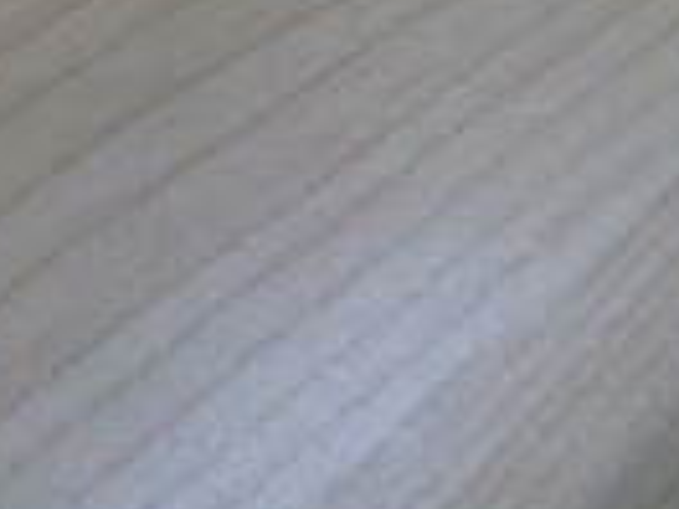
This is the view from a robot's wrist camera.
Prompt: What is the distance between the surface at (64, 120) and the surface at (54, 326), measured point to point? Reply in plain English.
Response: Close to 2.5 cm.

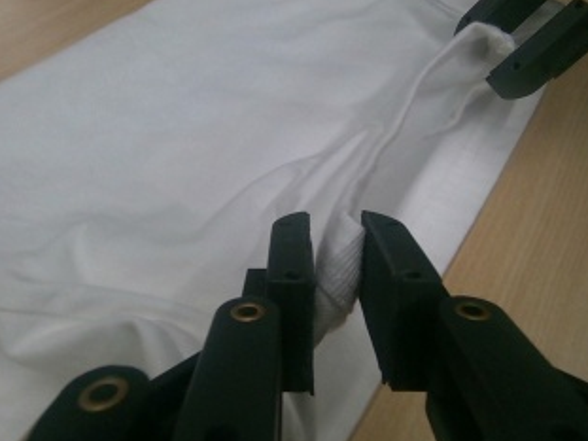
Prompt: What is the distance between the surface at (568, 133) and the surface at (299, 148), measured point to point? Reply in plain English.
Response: Close to 13.4 cm.

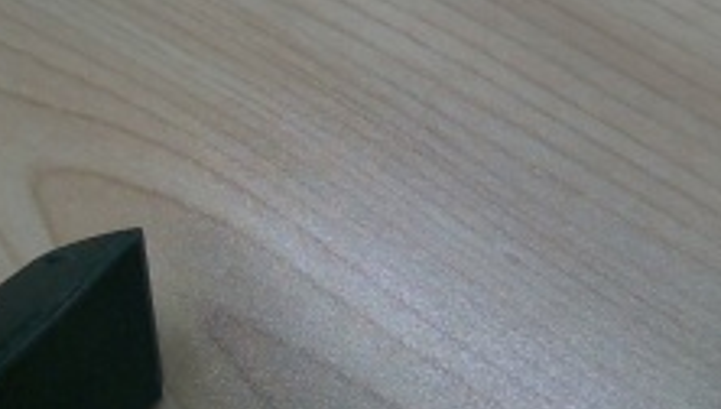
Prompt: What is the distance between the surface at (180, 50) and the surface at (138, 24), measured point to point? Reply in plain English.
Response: Close to 1.3 cm.

